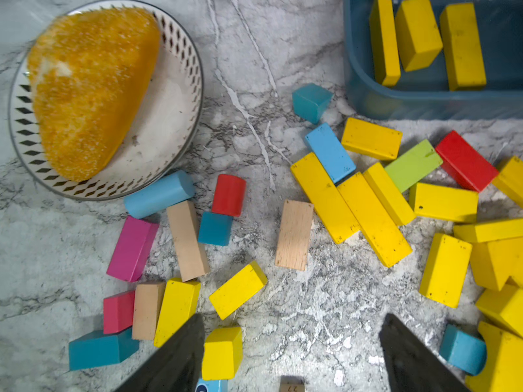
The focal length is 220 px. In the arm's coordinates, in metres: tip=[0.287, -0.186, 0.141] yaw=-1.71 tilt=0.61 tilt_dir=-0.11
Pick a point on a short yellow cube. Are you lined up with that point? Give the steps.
Short yellow cube: pixel (221, 352)
Where the gripper would land, going straight down: (291, 270)
Offset right in the picture ≈ -0.063 m
Offset up in the picture ≈ -0.062 m
Picture right, in the arm's axes = (cos(yaw), sin(yaw)) = (cos(-1.71), sin(-1.71)) = (-0.139, -0.990)
Picture up, in the arm's axes = (-sin(yaw), cos(yaw)) = (0.990, -0.139)
Move = offset right × picture right + offset up × picture up = -0.063 × (-0.139, -0.990) + (-0.062) × (0.990, -0.139) = (-0.053, 0.071) m
New position = tip + move = (0.287, -0.186) + (-0.053, 0.071) = (0.234, -0.115) m
Distance to move = √((-0.053)² + 0.071²) = 0.089 m
Lined up (within 0.02 m)? 0.089 ≥ 0.02, so no
